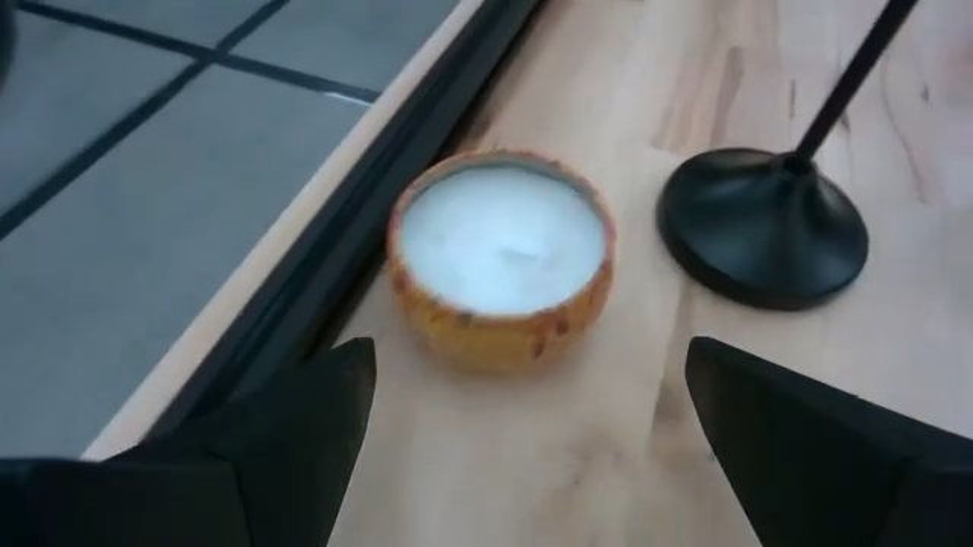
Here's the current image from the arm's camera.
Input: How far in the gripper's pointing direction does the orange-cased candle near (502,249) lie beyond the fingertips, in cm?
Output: Approximately 3.6 centimetres
